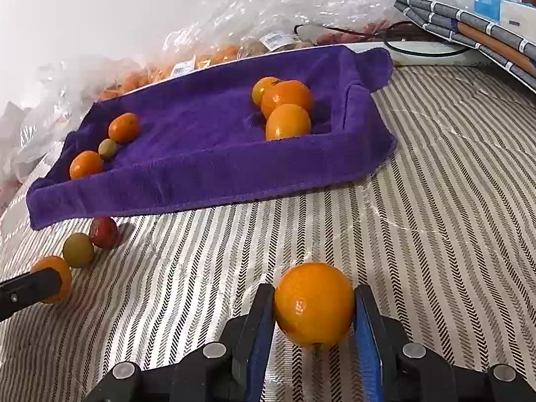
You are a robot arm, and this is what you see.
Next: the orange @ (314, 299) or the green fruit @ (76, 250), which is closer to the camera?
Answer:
The orange
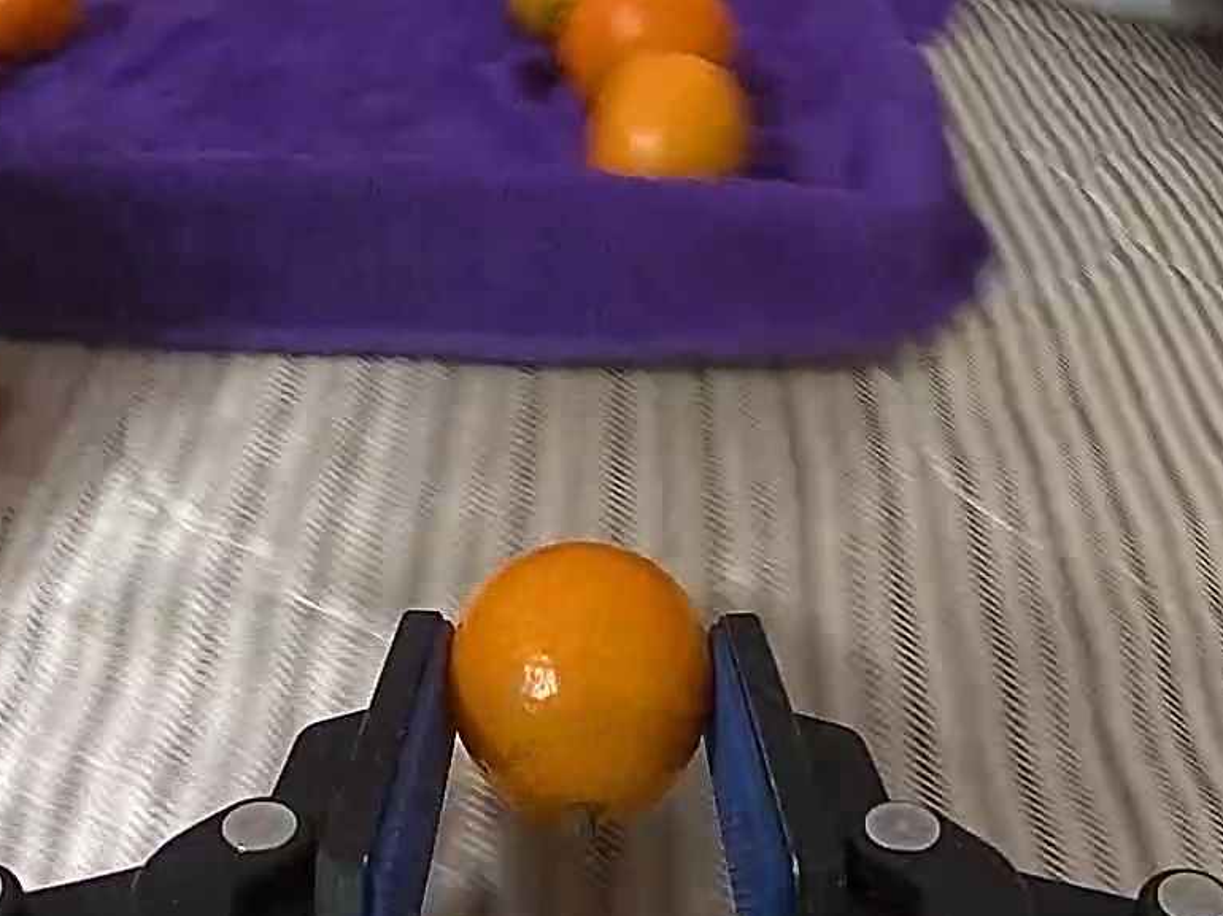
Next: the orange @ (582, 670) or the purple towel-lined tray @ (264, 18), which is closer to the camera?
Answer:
The orange
